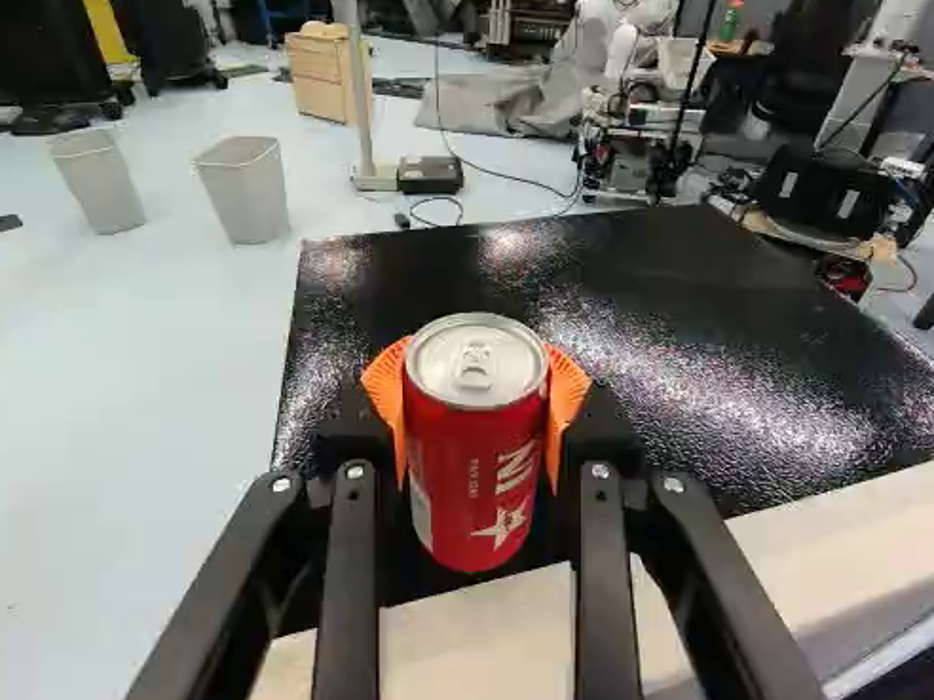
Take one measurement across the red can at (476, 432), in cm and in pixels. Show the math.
Actual size ≈ 11.4 cm
Edges: (476, 313), (476, 571)
Apparent size = 571 - 313 = 258 px
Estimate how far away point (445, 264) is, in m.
0.429
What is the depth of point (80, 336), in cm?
146.0
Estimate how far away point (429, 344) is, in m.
0.181
